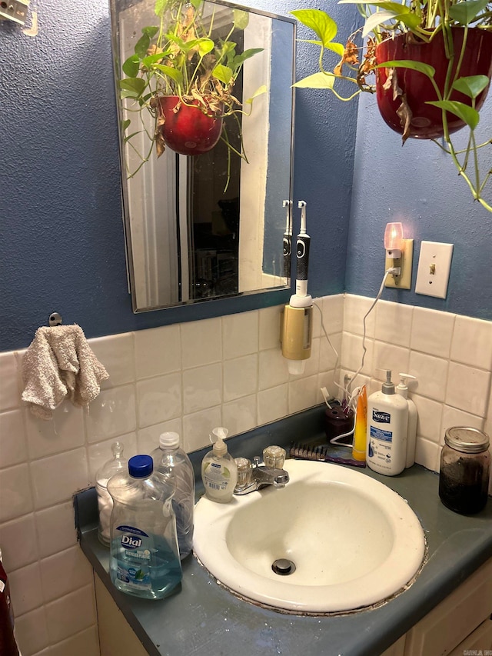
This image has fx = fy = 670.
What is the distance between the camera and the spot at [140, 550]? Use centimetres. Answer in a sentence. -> From the viewpoint of this photo, the spot at [140, 550] is 104.8 centimeters away.
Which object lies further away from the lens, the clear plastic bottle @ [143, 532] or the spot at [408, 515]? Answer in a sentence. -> Of the clear plastic bottle @ [143, 532] and the spot at [408, 515], the more remote from the camera is the spot at [408, 515].
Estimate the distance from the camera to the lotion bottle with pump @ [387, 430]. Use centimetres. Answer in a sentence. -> The range from the camera to the lotion bottle with pump @ [387, 430] is 134.1 centimeters.
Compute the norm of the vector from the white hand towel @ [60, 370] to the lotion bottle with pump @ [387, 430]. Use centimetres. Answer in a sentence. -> Taking depth into account, the white hand towel @ [60, 370] and the lotion bottle with pump @ [387, 430] are 65.0 centimeters apart.
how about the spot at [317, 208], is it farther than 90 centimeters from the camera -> Yes.
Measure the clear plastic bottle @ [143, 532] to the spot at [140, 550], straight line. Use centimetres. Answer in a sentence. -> The real-world distance between the clear plastic bottle @ [143, 532] and the spot at [140, 550] is approximately 2.8 centimeters.
